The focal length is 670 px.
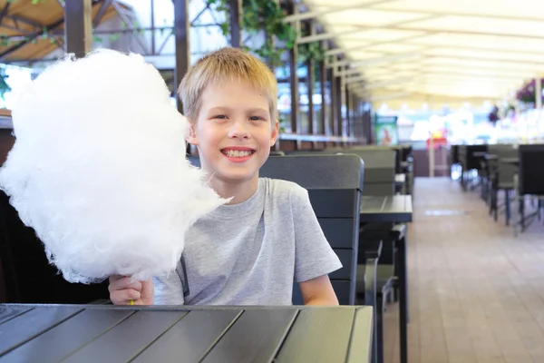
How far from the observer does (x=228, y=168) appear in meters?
1.47

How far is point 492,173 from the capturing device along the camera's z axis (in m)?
8.76

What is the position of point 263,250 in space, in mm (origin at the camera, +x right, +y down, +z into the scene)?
(-19, 153, 1481)

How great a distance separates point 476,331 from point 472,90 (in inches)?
673

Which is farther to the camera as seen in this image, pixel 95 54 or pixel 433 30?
pixel 433 30

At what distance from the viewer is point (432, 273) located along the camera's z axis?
5.36 meters

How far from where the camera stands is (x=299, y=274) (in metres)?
1.56

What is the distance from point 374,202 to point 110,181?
2273 mm

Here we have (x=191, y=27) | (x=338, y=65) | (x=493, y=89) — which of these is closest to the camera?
(x=191, y=27)

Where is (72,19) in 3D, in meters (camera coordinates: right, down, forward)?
(-0.83, -0.67, 2.79)

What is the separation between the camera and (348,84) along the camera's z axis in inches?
680

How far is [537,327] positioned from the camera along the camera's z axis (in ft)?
12.3

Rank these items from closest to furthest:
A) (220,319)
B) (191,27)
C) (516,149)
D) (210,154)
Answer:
(220,319)
(210,154)
(191,27)
(516,149)

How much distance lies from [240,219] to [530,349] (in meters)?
2.40

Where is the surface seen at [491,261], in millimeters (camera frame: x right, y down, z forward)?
(1908, 696, 5809)

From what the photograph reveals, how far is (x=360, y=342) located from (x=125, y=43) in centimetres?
271

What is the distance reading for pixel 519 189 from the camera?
23.5 ft

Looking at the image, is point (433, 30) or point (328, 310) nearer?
point (328, 310)

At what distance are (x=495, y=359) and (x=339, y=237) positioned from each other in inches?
57.4

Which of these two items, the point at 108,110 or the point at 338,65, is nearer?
the point at 108,110

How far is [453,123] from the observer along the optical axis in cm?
2362

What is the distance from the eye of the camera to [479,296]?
4.53 metres

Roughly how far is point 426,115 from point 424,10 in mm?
16179
